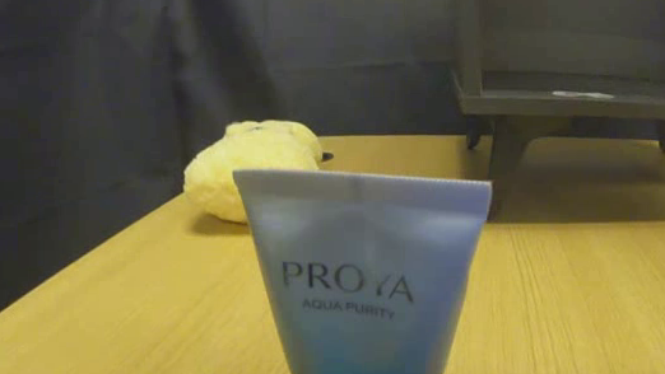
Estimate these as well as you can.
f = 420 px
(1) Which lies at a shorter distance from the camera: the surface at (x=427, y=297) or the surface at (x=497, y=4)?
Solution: The surface at (x=427, y=297) is closer.
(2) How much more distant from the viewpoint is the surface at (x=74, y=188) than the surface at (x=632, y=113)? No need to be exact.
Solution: 42 cm more distance.
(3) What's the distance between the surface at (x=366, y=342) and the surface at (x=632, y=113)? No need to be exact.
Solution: Straight line: 31 cm.
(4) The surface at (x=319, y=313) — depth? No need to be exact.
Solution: Maybe 8 cm.
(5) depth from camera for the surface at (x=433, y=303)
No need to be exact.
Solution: 8 cm or so.
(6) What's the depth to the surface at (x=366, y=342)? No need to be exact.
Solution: 8 cm from the camera.
